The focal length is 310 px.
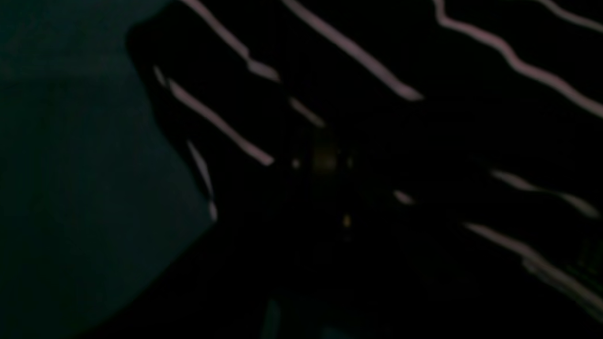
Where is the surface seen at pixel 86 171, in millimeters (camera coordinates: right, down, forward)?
(-79, 1, 120)

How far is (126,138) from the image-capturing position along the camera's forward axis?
0.397ft

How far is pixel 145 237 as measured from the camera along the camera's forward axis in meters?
0.115

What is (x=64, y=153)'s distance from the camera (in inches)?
4.79

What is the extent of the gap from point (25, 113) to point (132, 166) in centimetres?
4.7

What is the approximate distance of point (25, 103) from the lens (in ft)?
0.411

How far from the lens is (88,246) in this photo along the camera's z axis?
0.116 meters

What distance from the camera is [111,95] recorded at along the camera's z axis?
124 mm

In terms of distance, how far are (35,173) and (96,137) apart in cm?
2.6

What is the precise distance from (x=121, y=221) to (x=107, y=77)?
0.055m

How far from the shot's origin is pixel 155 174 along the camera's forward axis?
11.9cm

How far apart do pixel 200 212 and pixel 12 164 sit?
73 mm

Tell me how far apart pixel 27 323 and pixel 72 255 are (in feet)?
0.092

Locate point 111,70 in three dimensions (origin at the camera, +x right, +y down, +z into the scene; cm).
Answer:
(-7.2, -3.8, 12.5)

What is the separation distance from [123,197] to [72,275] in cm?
3.3

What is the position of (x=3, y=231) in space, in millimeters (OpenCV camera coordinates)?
(-108, 23, 119)

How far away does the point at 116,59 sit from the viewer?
0.413 feet

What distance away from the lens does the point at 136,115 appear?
12.2cm
